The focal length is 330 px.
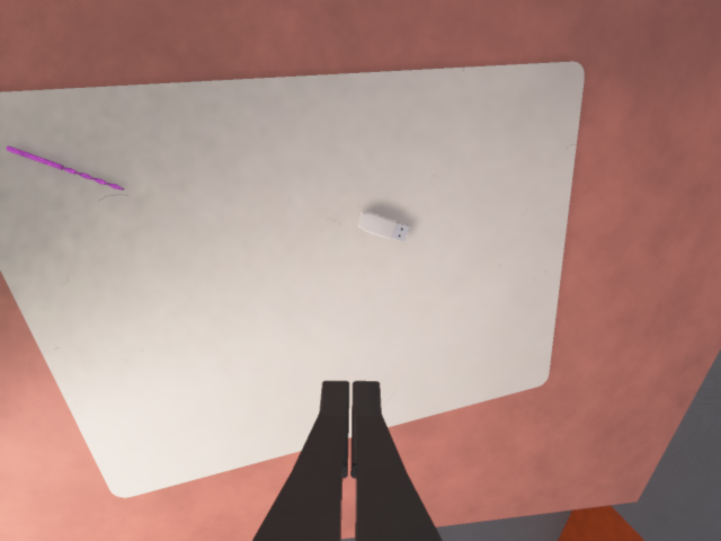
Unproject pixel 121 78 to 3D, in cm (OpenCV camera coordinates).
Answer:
(-13.8, -11.0, 18.7)

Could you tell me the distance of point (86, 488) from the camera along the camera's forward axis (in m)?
0.261

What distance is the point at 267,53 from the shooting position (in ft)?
0.656

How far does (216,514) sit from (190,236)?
262mm

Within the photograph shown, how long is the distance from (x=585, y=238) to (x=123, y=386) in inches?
15.92

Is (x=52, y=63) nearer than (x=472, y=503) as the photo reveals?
Yes

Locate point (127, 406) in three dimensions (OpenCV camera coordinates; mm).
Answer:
(-176, 102, 246)

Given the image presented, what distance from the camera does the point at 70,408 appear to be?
0.236m

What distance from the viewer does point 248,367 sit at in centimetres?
25.9

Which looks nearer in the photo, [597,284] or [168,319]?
[168,319]

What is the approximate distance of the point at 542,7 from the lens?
229mm

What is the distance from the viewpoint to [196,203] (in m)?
0.214

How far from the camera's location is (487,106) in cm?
23.9

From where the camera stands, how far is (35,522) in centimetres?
26.0

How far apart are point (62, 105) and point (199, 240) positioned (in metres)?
0.100

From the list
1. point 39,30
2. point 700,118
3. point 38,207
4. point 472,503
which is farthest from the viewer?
point 472,503

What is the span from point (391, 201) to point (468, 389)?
20.4 centimetres

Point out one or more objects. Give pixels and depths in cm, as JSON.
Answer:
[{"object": "plug", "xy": [382, 225], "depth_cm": 23.9}]
